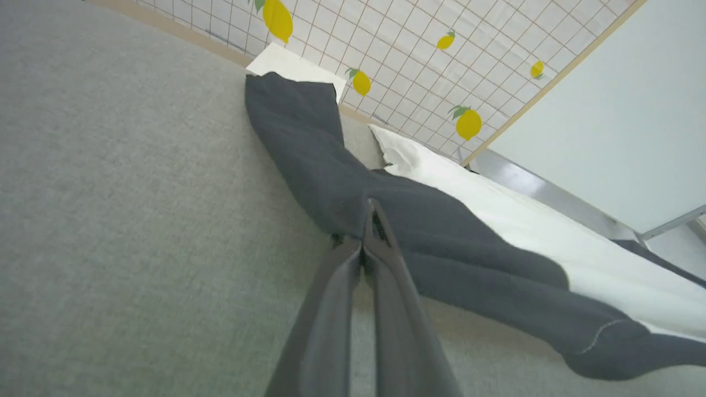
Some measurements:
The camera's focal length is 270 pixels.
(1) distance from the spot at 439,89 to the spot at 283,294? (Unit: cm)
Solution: about 73.2 cm
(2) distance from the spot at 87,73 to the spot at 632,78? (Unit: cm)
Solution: about 124.5 cm
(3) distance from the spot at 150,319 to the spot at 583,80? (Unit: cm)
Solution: about 115.0 cm
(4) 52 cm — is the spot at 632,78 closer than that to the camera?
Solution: no
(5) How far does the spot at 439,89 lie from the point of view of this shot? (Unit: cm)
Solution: about 73.9 cm
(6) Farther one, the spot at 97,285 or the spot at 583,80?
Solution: the spot at 583,80
